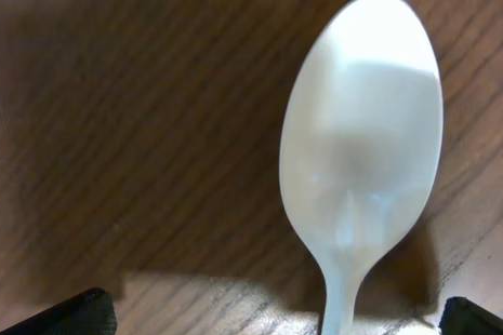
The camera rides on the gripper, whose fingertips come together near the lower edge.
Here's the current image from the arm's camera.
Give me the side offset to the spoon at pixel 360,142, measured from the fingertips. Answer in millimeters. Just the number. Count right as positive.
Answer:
21
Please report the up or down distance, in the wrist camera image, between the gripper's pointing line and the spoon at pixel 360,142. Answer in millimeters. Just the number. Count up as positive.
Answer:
47
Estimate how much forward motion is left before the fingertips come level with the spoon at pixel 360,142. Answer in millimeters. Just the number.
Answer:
11
